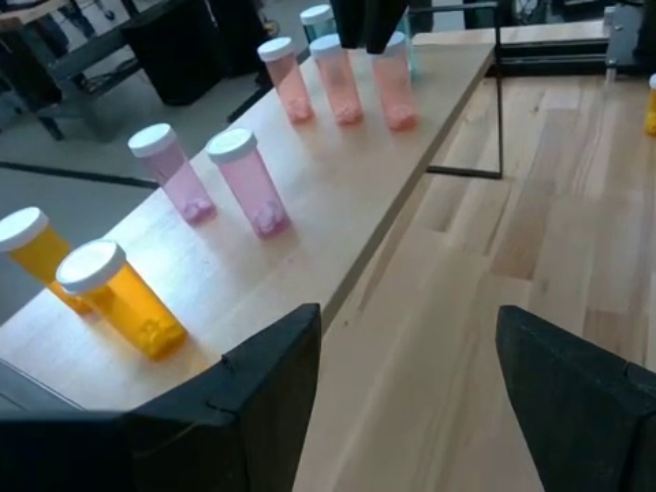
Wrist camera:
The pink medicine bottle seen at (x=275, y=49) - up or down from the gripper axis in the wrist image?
Up
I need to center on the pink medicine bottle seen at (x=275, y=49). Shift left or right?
Left
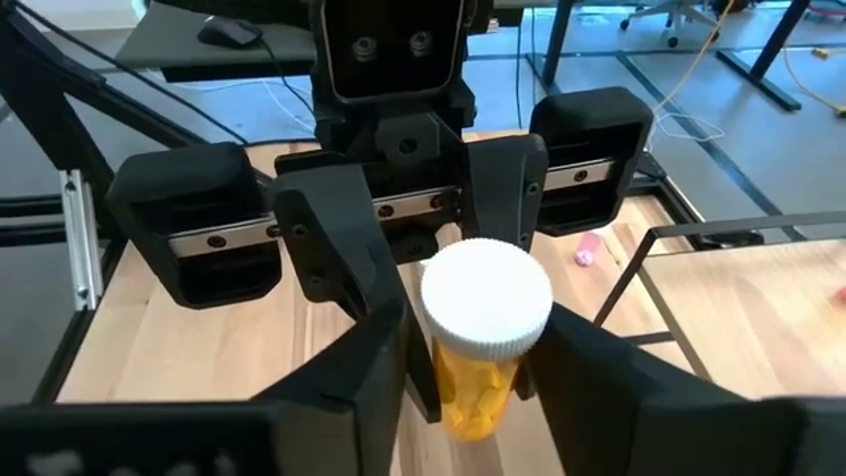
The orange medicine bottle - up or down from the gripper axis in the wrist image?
Up
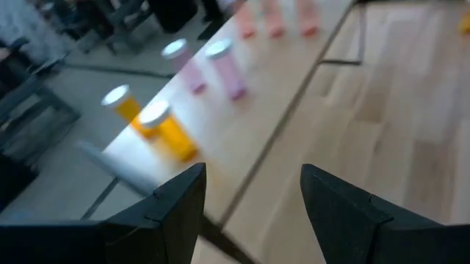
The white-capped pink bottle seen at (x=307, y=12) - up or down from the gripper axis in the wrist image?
Up
